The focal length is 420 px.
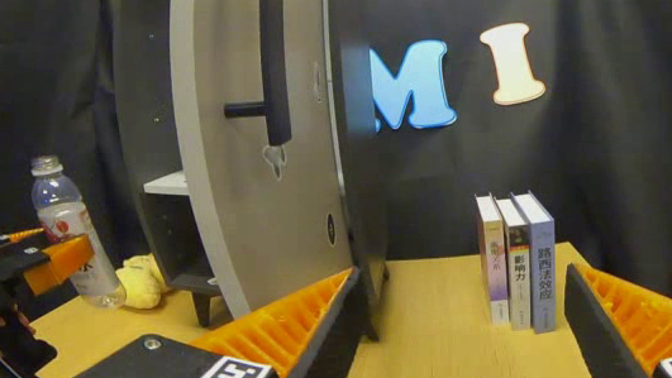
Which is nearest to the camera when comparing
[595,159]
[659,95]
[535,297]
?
[535,297]

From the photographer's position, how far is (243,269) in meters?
0.240

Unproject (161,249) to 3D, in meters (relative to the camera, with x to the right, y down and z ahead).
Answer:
(-0.353, 0.153, 0.755)

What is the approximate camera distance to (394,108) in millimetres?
1188

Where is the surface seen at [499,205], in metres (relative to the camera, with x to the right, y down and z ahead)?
(0.273, 0.040, 0.649)

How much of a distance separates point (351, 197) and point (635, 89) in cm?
88.0

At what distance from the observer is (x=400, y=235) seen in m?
1.220

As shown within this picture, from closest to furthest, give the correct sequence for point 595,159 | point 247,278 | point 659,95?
point 247,278 → point 659,95 → point 595,159

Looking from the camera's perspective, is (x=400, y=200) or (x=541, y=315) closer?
(x=541, y=315)

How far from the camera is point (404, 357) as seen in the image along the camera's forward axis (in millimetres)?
647

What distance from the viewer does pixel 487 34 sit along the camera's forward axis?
1.089 metres

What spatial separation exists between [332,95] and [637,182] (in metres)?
0.864

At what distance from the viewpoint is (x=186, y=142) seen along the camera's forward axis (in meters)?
0.198

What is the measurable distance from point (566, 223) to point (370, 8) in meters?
1.002

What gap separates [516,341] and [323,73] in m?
0.571

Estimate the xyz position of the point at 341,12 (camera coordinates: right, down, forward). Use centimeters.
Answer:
(-0.3, -27.5, 51.3)

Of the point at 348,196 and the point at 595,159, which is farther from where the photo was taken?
the point at 595,159

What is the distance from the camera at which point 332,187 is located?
532 millimetres

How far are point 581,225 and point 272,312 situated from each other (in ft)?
4.094

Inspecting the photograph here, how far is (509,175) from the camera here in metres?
1.115

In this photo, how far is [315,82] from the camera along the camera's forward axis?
1.532ft

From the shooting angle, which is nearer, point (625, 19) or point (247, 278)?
point (247, 278)

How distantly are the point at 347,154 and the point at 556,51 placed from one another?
921 millimetres
